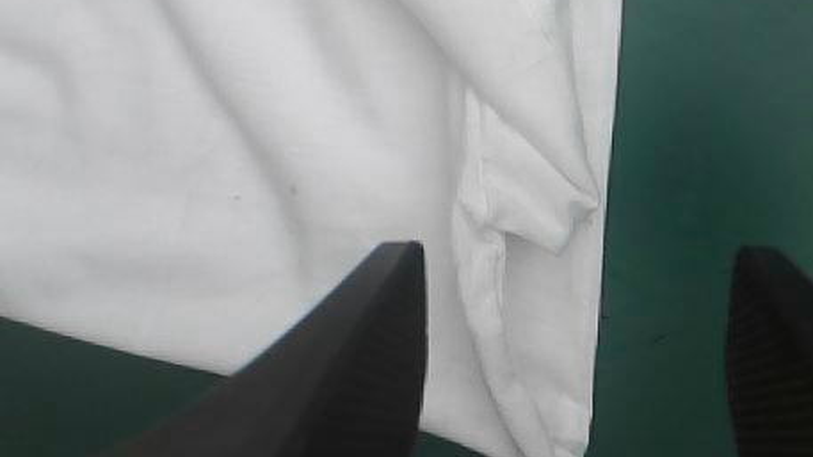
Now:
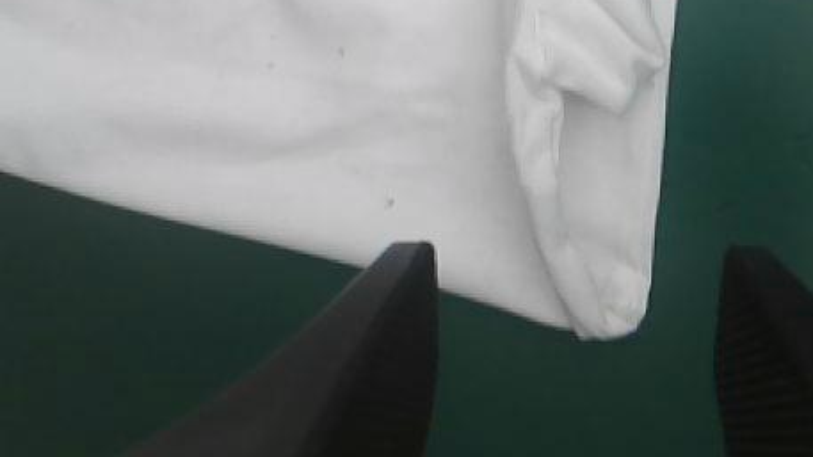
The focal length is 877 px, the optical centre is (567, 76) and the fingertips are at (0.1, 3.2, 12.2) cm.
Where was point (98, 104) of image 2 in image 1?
[67, 239]
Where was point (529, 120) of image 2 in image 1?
[474, 262]
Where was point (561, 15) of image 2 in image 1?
[502, 160]
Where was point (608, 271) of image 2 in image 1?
[553, 405]
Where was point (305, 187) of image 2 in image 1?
[264, 320]
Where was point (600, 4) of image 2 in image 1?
[538, 150]
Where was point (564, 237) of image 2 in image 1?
[511, 376]
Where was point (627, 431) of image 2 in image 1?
out of view
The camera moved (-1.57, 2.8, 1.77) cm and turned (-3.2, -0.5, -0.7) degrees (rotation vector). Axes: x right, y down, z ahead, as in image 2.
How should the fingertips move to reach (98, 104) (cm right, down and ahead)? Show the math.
Match in image 1: (67, 239)
Lens distortion: small
Corrected for the turn = (67, 239) rotated by (3.2, 0.5, 0.7) degrees = (80, 182)
Parallax in y = 182 - 104 = 78 px
Pixels from centre = 182 - 76 = 106 px
Depth = (focal length * move down - pixels from centre * move ahead) / parallax = (877 * 2.8 - 106 * 1.77) / 78 = (2455.6 - 187.62) / 78 = 2267.98 / 78 = 29.1 cm
Right of the camera ~ -15.4 cm
Down from the camera ~ 0.9 cm
Offset = (right, down, depth) - fingertips = (-15.4, 0.9, 29.1) - (0.1, 3.2, 12.2) = (-15.5, -2.3, 16.9) cm
If I closed now, would that point be between the fingertips? no
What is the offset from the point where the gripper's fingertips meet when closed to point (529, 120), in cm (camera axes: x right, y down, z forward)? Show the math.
Match in image 1: (474, 262)
Lens distortion: small
Corrected for the turn = (474, 262) rotated by (3.2, 0.5, 0.7) degrees = (481, 210)
Parallax in y = 210 - 120 = 90 px
Pixels from centre = 210 - 76 = 134 px
Depth = (focal length * move down - pixels from centre * move ahead) / parallax = (877 * 2.8 - 134 * 1.77) / 90 = (2455.6 - 237.18) / 90 = 2218.42 / 90 = 24.6 cm
Right of the camera = (x - centre x) * depth / focal length = (529 - 567) * 24.6 / 877 = -1.1 cm
Down from the camera = (y - centre y) * depth / focal length = (120 - 76) * 24.6 / 877 = 1.2 cm
Offset = (right, down, depth) - fingertips = (-1.1, 1.2, 24.6) - (0.1, 3.2, 12.2) = (-1.2, -2.0, 12.4) cm
If I closed now, would that point be between the fingertips? no
